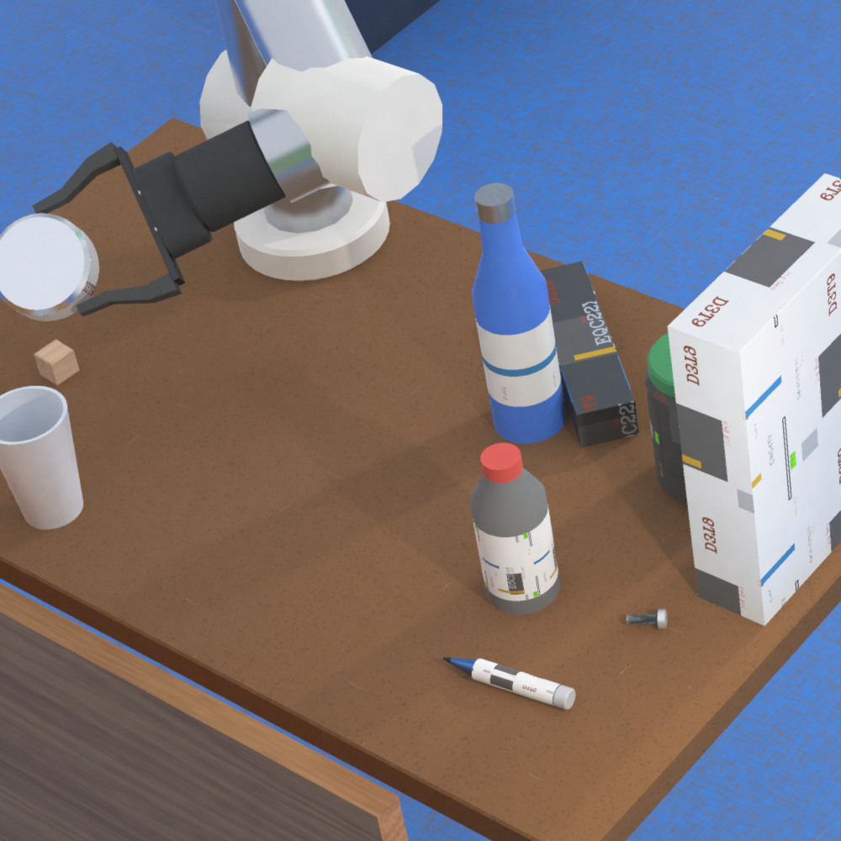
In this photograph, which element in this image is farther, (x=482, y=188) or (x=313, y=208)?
(x=313, y=208)

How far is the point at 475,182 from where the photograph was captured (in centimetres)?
371.9

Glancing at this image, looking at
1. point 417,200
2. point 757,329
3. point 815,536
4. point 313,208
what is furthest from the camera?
point 417,200

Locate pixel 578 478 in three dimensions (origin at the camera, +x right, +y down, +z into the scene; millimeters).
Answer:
(127, 46, 2163)

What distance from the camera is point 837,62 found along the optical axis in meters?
3.808

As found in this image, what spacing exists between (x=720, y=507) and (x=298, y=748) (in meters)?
0.431

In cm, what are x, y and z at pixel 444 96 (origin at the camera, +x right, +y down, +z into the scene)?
(3.5, -46.8, 389.0)

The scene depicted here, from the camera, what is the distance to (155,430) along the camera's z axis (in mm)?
2287

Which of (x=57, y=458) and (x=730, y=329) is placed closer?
(x=730, y=329)

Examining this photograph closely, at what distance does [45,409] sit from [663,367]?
1.680 feet

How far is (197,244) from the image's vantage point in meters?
2.186

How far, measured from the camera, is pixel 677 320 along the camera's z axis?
1.872m

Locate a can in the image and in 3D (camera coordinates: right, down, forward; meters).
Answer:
(46,267), at (-0.304, -0.125, 2.190)

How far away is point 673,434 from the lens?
6.786ft

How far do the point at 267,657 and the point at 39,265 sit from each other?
15.18 inches

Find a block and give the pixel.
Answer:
[56, 362]

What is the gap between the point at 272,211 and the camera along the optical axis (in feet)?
7.909

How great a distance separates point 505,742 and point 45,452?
458 millimetres

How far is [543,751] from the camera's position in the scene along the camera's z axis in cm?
194.7
